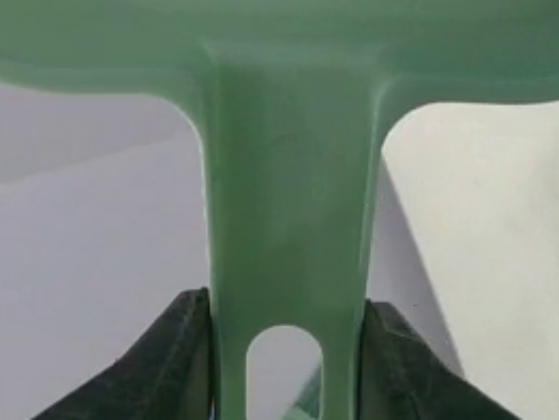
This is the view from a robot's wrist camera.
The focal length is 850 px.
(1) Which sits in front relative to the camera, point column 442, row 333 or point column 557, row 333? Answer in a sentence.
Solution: Point column 557, row 333 is the nearer one.
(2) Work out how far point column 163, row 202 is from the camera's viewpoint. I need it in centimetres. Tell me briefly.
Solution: 99 cm from the camera.
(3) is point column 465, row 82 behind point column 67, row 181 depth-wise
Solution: No
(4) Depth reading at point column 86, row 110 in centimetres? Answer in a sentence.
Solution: The depth is 91 cm.
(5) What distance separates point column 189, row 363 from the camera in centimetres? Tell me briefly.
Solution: Maybe 11 cm.
